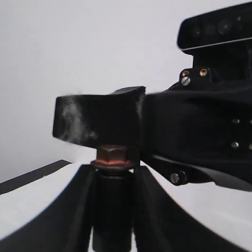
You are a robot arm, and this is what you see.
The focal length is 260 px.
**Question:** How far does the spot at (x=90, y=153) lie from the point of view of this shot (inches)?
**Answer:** I'd say 36.3in.

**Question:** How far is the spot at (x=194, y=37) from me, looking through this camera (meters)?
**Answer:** Around 0.195m.

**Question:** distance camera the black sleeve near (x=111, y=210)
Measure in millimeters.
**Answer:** It's roughly 105mm from the lens.

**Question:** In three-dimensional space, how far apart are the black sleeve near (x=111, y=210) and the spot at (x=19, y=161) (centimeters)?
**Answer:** They're about 106.7cm apart.

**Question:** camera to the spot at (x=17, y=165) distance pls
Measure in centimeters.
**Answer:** Roughly 107.6cm from the viewpoint.

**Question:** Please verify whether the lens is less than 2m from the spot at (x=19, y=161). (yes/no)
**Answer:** yes

